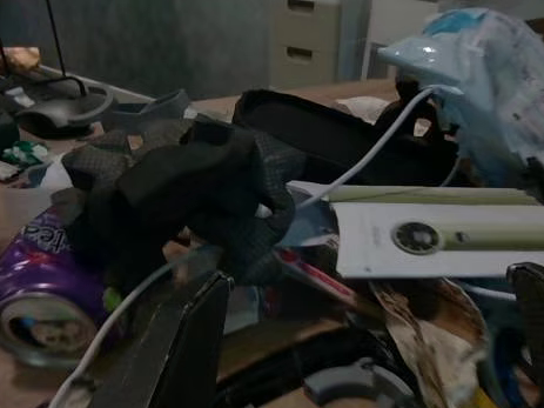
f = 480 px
Tell me the width of the purple can in the real world.
a) 0.2 inches
b) 2.4 inches
c) 0.5 inches
d) 1.1 inches
b) 2.4 inches
Depth to the purple can, please.
a) 8.6 inches
b) 18.0 inches
c) 37.4 inches
a) 8.6 inches
